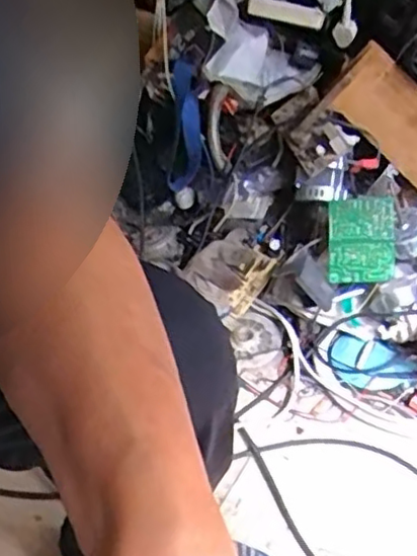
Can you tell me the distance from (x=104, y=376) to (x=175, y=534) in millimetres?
75

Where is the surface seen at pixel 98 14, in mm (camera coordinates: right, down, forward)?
(-178, -425, 1128)

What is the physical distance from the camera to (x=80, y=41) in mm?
1148

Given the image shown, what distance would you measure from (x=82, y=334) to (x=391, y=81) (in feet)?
2.65

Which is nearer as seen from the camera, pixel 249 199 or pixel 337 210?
pixel 337 210

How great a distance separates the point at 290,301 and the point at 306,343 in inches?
2.75

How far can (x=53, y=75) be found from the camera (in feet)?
3.36

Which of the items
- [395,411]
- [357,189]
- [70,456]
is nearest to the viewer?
[70,456]

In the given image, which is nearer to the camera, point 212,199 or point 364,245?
point 364,245

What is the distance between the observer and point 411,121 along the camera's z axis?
0.98 m

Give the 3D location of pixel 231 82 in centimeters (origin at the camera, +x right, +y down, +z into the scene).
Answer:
(3.4, -28.3, 99.9)

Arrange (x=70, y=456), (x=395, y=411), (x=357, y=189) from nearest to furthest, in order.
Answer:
(x=70, y=456) → (x=395, y=411) → (x=357, y=189)

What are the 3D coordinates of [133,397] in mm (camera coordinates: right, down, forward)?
(-27, 43, 234)

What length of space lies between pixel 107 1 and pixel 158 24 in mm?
157

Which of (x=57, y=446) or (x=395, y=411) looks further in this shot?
(x=395, y=411)

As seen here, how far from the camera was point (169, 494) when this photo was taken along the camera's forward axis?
19.8 cm

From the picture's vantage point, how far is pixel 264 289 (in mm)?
1066

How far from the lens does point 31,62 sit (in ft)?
3.34

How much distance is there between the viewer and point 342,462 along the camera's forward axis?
0.90 m

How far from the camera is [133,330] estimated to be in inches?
10.43

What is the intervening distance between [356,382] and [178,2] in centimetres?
60.1

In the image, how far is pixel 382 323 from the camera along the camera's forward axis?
97.1 cm

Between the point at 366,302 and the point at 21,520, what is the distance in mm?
569
